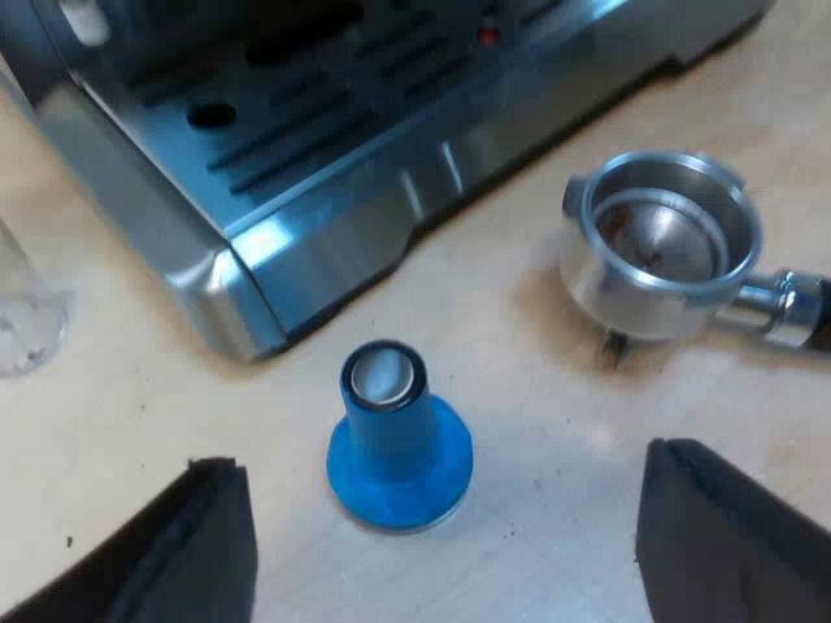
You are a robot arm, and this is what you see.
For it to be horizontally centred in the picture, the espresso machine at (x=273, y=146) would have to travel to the right.
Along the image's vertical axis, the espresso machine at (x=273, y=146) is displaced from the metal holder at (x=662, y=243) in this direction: up.
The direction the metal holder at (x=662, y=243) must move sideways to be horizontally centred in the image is left.
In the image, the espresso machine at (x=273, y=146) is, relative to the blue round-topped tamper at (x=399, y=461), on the left.
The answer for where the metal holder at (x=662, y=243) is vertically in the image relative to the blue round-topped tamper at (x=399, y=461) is up.
